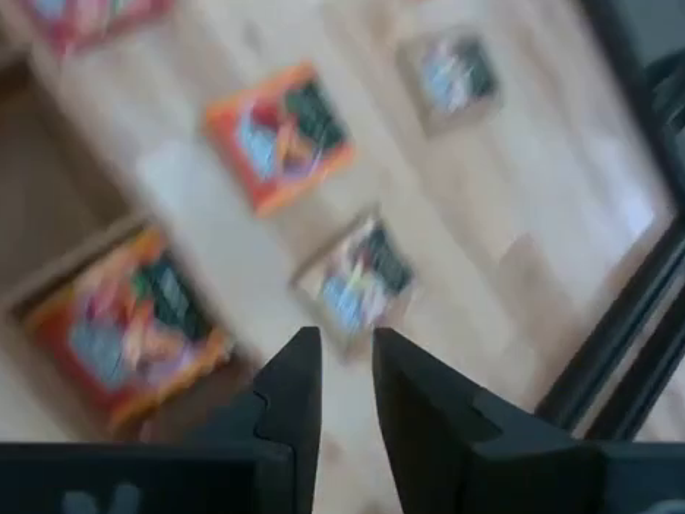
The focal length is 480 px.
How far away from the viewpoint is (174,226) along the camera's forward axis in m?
0.239

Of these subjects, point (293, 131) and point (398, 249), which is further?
point (398, 249)

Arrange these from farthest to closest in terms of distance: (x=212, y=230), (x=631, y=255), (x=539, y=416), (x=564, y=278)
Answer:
(x=631, y=255) → (x=564, y=278) → (x=539, y=416) → (x=212, y=230)

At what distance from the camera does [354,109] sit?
0.303 m

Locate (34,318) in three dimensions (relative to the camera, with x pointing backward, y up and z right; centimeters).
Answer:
(-16.6, -2.3, -11.4)

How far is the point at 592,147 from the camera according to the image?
425 millimetres

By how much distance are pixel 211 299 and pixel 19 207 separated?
99 millimetres

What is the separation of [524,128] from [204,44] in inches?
9.91

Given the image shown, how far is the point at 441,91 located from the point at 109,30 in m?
0.215

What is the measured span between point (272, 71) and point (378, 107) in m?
0.074

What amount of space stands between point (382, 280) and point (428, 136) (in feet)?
0.353

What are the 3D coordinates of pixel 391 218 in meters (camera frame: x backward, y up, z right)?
(-0.310, 0.024, 0.031)

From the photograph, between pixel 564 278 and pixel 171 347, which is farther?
pixel 564 278

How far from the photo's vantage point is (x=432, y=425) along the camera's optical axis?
0.234ft

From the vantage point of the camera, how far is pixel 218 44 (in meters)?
0.260

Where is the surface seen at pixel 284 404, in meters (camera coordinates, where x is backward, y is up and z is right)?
(-0.068, -0.021, -0.008)

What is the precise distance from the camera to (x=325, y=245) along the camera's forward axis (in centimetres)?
28.3

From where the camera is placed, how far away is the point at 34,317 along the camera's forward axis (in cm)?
16.6

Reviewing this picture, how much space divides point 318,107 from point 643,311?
1.051ft

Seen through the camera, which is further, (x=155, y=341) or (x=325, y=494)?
(x=325, y=494)

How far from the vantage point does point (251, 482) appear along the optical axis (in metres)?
0.036

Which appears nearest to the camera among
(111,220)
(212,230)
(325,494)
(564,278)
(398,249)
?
(111,220)

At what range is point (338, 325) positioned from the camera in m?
0.281
